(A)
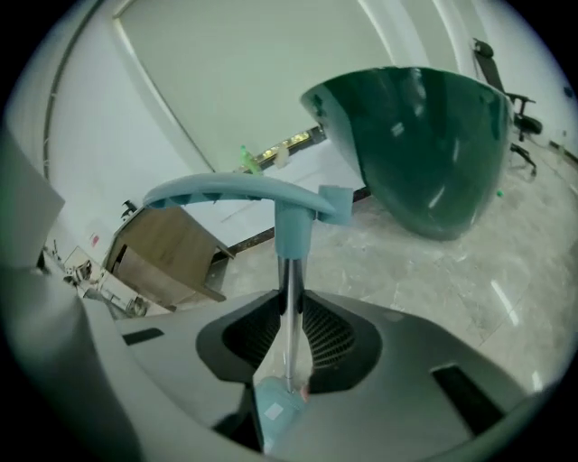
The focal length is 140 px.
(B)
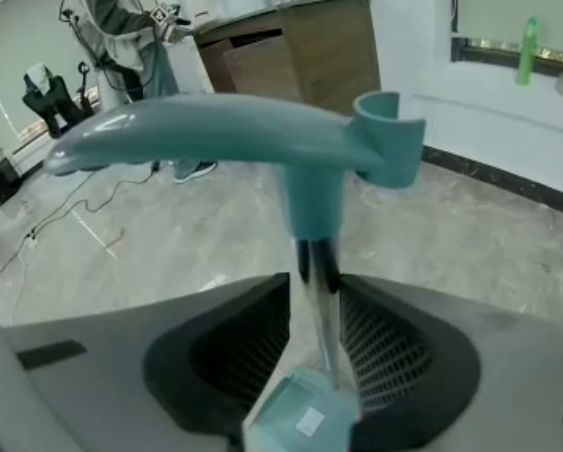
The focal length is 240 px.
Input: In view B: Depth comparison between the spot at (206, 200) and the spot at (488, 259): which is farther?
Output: The spot at (206, 200)
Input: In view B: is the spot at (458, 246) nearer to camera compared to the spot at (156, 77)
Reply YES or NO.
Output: YES
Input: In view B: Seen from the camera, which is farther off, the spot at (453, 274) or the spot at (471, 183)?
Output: The spot at (471, 183)
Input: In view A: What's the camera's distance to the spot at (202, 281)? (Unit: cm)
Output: 77.3 cm
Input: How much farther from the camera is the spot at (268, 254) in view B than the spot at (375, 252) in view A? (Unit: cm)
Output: 31.5 cm
